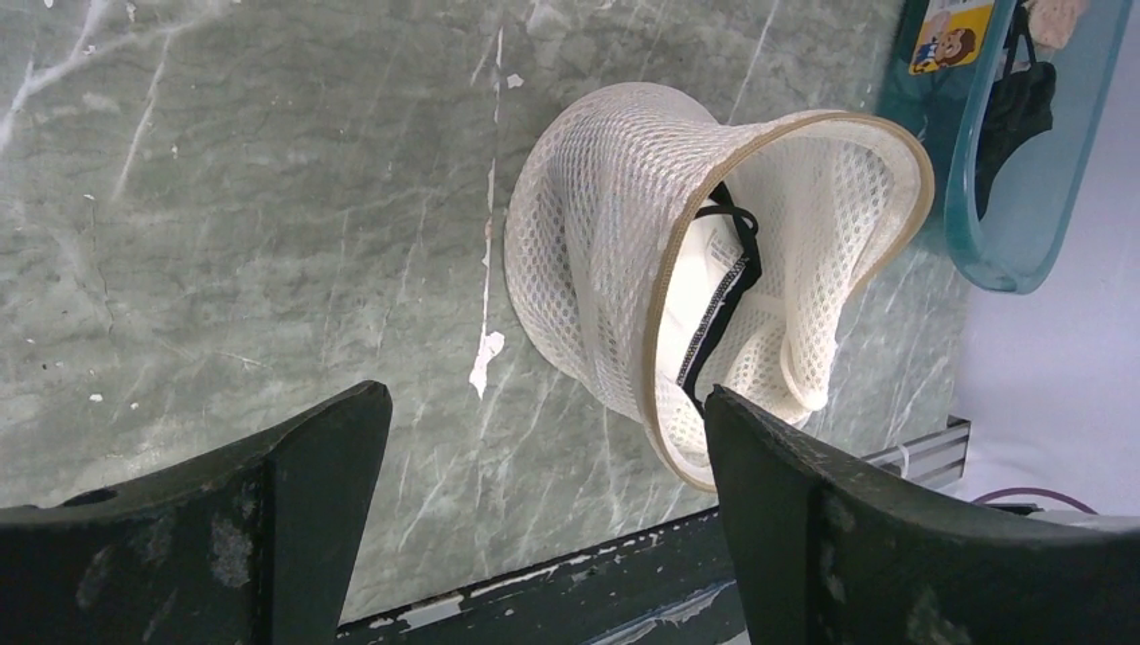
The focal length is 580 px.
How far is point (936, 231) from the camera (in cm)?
55.3
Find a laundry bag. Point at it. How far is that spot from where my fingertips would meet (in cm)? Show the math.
Where the fingertips would meet: pixel (544, 394), depth ≈ 14.9 cm
Laundry bag: pixel (734, 261), depth ≈ 33.4 cm
Forward = object depth − fingertip depth = 33.4 − 14.9 = 18.5 cm
Right of the fingertips ≈ 10.2 cm
Down from the fingertips ≈ -5.5 cm
Straight-line distance = √(forward² + right² + down²) = √(18.5² + 10.2² + (-5.5)²) = 21.8 cm
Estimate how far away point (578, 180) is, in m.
0.222
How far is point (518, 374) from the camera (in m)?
0.300
